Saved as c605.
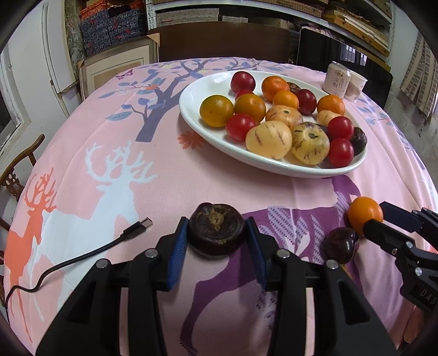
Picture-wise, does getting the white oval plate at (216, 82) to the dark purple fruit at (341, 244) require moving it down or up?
Down

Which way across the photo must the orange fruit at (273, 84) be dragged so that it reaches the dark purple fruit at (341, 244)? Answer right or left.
Right

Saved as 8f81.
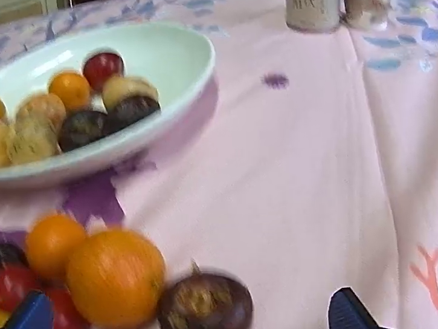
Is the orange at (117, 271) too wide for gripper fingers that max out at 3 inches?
Nope

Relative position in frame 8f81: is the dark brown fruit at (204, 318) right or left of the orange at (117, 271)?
Right

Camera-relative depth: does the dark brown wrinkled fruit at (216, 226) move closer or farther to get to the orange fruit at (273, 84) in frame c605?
Farther

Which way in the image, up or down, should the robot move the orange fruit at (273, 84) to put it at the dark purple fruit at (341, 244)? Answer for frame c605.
Down

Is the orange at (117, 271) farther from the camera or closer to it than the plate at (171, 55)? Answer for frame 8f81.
Closer

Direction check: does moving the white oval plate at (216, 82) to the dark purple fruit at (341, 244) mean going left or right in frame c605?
Right

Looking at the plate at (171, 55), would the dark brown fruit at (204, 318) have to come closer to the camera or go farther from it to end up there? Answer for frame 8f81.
Farther

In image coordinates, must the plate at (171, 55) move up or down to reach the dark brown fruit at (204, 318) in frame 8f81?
Down

